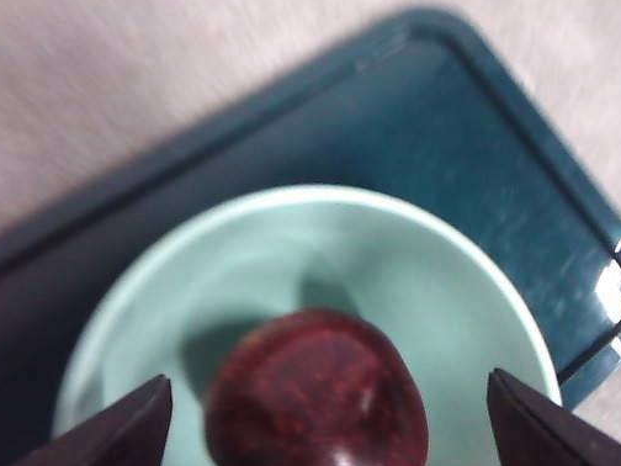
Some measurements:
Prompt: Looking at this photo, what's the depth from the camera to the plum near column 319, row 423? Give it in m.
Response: 0.131 metres.

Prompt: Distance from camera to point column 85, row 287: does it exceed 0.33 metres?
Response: No.

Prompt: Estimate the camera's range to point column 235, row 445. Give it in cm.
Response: 13.5 centimetres.

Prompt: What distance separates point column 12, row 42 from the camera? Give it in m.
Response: 0.208 metres.

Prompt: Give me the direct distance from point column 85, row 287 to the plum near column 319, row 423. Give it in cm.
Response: 9.9 centimetres.

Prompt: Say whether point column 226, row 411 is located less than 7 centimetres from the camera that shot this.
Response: No.

